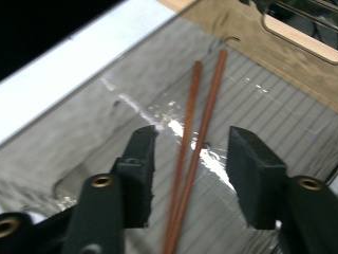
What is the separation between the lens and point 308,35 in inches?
8.00

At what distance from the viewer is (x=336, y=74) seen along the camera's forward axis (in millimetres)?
206

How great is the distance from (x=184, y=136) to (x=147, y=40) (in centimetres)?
9.0

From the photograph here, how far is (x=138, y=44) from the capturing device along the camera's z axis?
0.18 metres

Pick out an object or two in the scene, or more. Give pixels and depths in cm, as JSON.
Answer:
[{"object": "bin", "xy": [282, 106], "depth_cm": 22.1}, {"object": "brown chopsticks", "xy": [207, 121], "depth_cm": 21.9}]

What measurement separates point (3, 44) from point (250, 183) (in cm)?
34.3

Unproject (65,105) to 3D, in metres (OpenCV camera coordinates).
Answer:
(-0.073, -0.015, 0.163)

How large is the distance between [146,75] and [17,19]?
216 mm

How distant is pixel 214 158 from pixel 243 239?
68 millimetres

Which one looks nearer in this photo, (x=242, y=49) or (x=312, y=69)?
(x=312, y=69)

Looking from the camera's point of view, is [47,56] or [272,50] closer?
[272,50]

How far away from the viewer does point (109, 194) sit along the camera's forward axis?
0.206ft

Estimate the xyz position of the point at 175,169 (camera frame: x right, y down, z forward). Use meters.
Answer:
(0.006, 0.037, 0.203)

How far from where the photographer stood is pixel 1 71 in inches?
11.52

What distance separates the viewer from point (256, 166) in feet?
0.24

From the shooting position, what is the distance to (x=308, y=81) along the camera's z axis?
0.741ft

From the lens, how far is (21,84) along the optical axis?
0.27m

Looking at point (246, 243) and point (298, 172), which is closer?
point (246, 243)
